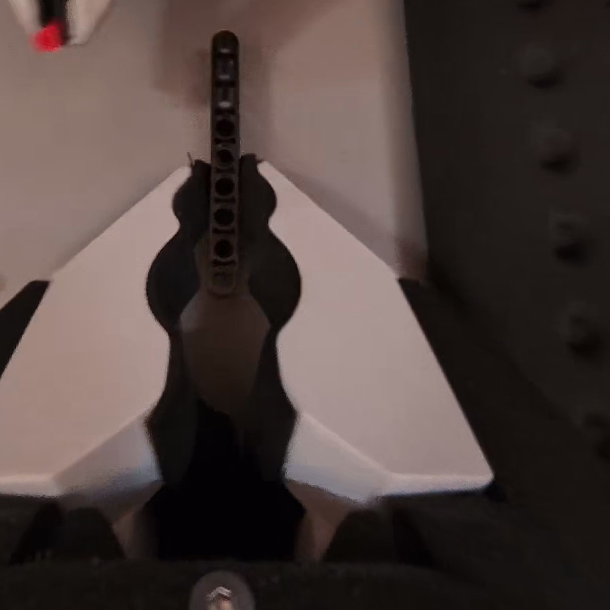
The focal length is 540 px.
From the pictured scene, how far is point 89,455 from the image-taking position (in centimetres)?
6.7

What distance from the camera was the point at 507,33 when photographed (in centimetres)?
13.8

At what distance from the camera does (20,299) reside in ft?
0.281

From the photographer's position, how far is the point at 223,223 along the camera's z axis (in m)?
0.137

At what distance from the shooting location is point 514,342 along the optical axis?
0.437ft

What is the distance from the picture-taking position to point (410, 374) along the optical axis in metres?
0.083

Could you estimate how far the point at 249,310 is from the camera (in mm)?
146

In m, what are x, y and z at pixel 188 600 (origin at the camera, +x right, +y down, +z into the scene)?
(-0.012, 0.027, 0.053)

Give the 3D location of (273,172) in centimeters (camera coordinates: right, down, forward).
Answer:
(-0.8, -3.3, 12.6)

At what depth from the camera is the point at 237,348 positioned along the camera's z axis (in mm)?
145

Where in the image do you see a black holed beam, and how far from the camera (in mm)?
(224,146), 137 mm
